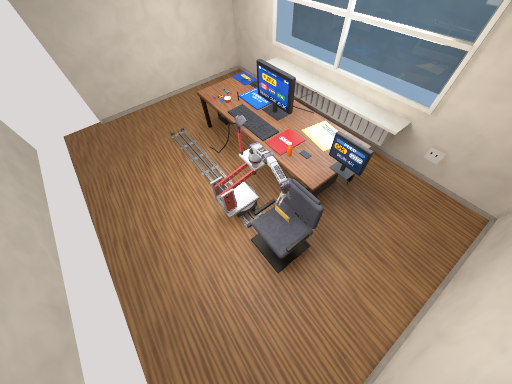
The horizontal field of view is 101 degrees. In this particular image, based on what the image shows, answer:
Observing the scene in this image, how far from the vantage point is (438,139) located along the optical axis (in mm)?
2877

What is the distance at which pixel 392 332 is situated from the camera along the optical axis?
87.50 inches

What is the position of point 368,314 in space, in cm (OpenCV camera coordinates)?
(123.0, 134.0, 232.6)

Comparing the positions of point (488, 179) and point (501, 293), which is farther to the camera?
point (488, 179)

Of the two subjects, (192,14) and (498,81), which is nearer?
(498,81)

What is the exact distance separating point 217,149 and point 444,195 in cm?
370.0

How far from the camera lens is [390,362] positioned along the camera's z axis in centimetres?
200.1

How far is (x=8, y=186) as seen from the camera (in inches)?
110.60

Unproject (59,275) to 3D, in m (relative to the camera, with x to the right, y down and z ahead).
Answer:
(-2.480, 1.054, 2.684)

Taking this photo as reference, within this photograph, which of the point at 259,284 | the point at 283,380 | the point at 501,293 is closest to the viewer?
the point at 501,293

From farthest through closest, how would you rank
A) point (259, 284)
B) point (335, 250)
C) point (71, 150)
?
point (71, 150) → point (335, 250) → point (259, 284)

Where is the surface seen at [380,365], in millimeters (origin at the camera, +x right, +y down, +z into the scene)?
(1186, 1653, 2026)

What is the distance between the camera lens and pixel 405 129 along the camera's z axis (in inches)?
124.06

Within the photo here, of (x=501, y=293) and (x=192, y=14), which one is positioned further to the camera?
(x=192, y=14)

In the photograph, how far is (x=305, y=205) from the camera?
2.186 metres

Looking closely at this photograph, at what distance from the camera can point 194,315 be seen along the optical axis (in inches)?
94.53

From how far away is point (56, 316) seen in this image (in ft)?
7.453

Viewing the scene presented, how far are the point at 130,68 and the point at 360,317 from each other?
5.683 meters

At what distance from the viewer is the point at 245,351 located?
7.184ft

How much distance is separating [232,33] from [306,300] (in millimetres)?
5806

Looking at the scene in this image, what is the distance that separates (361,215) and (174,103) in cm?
456.0

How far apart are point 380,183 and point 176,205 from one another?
3.196 metres

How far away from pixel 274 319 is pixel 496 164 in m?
3.177
